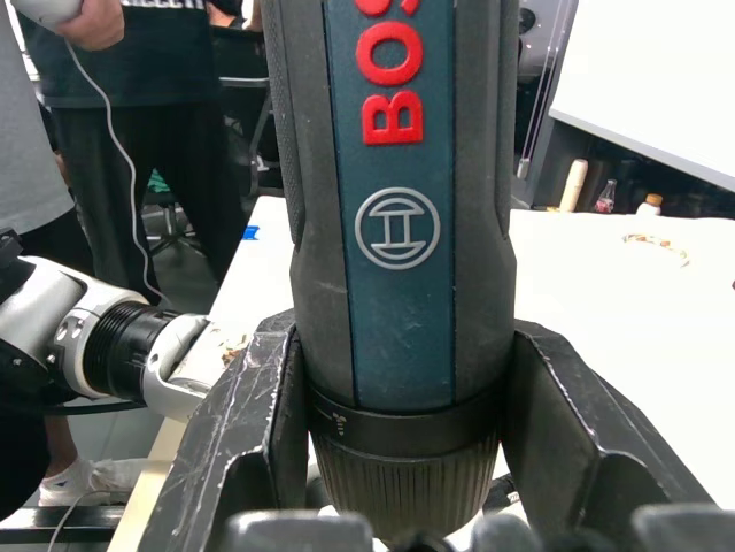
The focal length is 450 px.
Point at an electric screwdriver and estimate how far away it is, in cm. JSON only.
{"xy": [394, 91], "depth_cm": 5.9}
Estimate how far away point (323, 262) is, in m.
0.066
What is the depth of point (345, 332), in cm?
6.8
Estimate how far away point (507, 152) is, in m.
0.066
